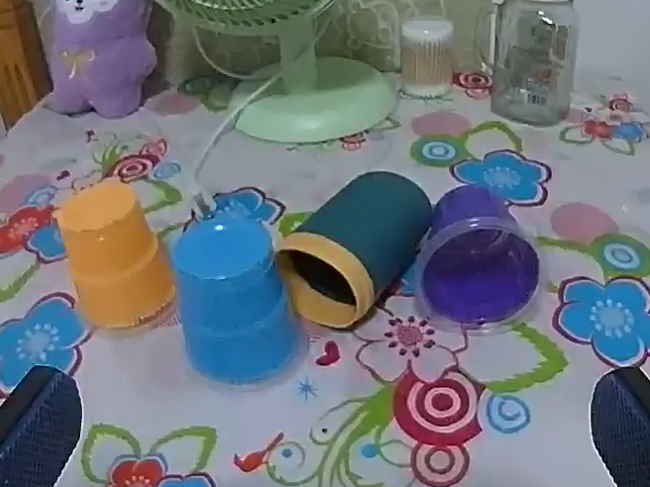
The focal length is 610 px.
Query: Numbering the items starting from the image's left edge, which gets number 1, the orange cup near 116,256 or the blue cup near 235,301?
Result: the orange cup
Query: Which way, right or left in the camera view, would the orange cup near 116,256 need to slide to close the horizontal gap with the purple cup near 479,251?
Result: right
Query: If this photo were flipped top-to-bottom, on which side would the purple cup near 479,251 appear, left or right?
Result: right
